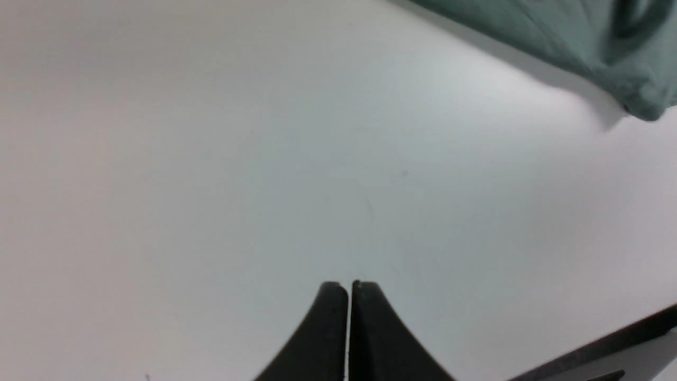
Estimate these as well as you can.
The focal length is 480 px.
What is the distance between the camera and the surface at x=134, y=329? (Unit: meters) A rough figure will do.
0.22
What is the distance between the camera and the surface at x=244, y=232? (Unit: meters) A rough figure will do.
0.24
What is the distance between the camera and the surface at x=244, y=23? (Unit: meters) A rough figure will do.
0.24
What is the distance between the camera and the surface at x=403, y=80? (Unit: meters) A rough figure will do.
0.28
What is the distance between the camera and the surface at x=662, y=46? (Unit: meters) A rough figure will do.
0.41
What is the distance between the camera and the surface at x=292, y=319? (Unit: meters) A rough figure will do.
0.25
